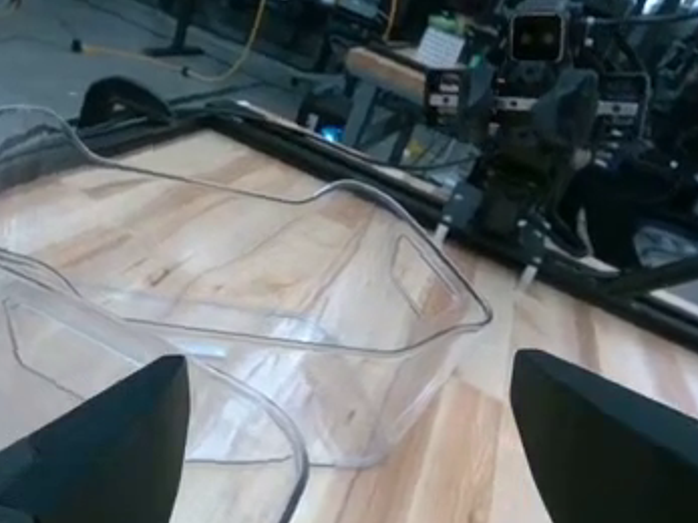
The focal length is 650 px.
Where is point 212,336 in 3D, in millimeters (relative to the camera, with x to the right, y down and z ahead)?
(-88, 48, 411)

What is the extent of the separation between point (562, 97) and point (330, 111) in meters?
2.141

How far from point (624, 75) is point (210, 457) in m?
0.467

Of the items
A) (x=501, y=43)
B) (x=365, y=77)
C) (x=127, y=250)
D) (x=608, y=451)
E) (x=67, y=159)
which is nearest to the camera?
(x=608, y=451)

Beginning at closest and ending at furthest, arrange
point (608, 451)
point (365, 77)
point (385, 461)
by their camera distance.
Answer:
point (608, 451)
point (385, 461)
point (365, 77)

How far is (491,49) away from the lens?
613mm

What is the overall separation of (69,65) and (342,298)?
11.462 ft

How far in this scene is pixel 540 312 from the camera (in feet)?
2.202

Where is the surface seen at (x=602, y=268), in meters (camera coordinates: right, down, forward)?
(0.295, 0.008, 0.796)

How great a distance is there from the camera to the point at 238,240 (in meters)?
0.549

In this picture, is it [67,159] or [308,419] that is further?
[67,159]

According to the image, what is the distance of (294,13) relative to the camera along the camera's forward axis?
3517 millimetres

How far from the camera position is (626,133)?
57.6 centimetres

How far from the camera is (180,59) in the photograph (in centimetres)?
374.1

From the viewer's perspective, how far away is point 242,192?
64.7 centimetres

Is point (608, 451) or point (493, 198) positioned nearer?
point (608, 451)

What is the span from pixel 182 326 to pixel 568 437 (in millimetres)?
345

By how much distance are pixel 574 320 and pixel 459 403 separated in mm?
283

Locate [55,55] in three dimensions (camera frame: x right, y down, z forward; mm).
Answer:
(-1668, -1171, 3550)

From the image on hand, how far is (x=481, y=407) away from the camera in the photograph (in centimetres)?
46.7

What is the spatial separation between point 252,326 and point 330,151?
41.4cm

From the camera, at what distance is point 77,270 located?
414mm

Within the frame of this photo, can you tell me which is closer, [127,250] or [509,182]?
[127,250]
